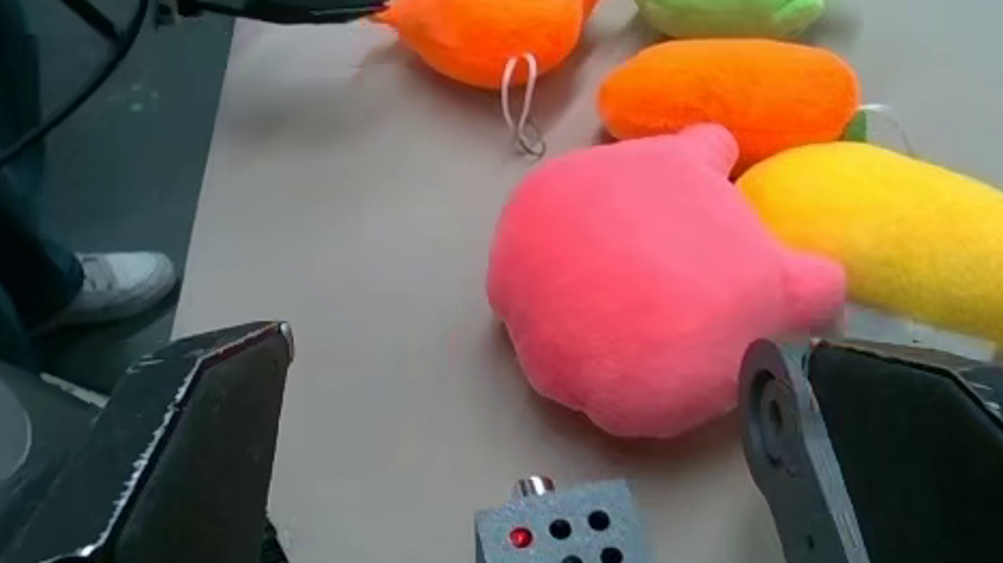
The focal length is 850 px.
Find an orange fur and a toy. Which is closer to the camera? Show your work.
Orange fur: at (470, 7), depth ≈ 34.2 cm
Toy: at (637, 277), depth ≈ 23.4 cm
Depths: 23.4 < 34.2
Closer: toy
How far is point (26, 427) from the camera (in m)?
0.351
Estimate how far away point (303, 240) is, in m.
0.312
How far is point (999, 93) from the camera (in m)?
0.381
